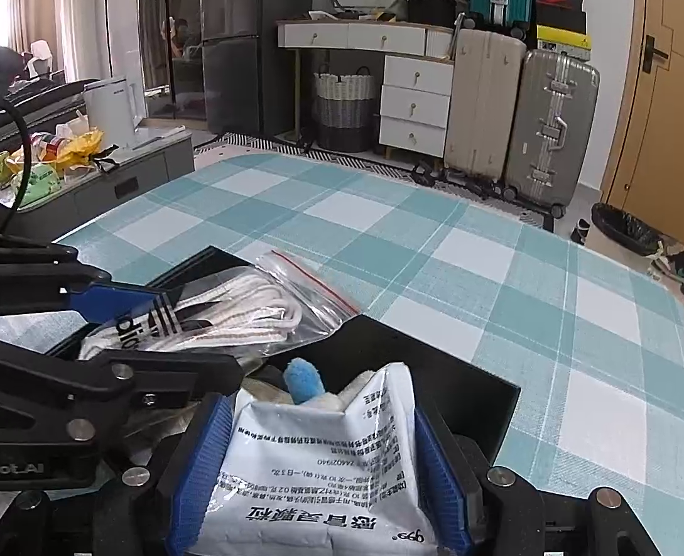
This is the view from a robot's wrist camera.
Question: Can you tell how far pixel (294, 46) is from the camera?
Answer: approx. 182.2 cm

Question: Which of the silver-white medicine sachet located at (325, 475) and pixel (190, 32) is the camera farther from?
Answer: pixel (190, 32)

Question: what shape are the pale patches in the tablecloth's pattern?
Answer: roughly square

Question: What's the distance between the silver-white medicine sachet located at (325, 475) and pixel (190, 32)?
Answer: approx. 295.8 cm

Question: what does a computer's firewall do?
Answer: filters network traffic

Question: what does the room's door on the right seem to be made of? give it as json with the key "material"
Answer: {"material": "wood"}

Question: What distance is pixel (362, 468) from the camera at?
Answer: approx. 9.7 cm

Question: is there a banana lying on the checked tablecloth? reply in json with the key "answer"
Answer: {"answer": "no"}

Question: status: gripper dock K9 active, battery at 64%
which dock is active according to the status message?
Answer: dock K9

